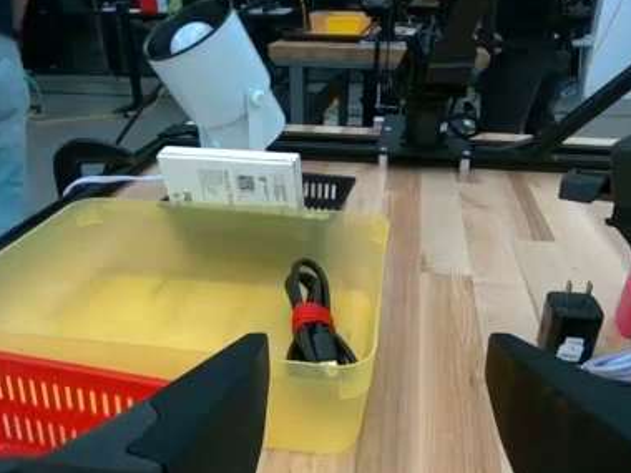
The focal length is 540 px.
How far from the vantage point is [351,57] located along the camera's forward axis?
75.86 inches

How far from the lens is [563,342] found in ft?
1.140

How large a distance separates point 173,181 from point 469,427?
0.297 meters

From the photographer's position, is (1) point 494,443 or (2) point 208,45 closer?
(1) point 494,443

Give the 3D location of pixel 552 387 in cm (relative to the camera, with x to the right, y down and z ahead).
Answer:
(3.5, 2.3, 7.8)

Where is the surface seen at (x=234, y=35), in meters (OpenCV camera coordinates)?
(-0.084, -0.210, 0.578)

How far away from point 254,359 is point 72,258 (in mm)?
388

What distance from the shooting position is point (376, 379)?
33.7 centimetres

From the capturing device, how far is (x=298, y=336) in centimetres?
34.4

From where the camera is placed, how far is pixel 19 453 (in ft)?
0.919

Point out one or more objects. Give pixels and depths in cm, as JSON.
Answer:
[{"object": "black plug adapter", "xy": [572, 321], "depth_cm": 34.1}]

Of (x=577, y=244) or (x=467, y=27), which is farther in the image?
(x=467, y=27)

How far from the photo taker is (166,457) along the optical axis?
6.0 cm

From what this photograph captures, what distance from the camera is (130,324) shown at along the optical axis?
0.398 metres

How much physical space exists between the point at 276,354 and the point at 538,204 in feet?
1.299

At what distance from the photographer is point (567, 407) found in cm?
7.4

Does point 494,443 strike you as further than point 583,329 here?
No

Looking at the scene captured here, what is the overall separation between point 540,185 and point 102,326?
536 millimetres
